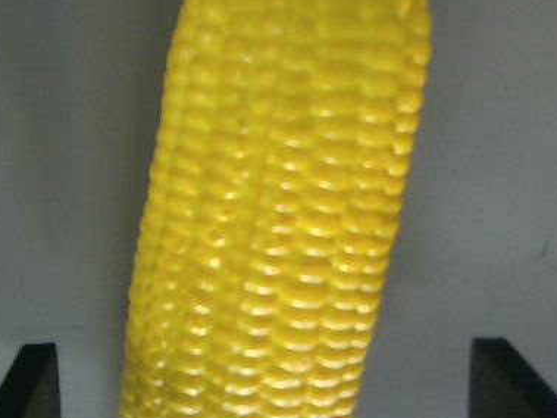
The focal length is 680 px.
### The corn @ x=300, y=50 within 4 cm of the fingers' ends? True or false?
false

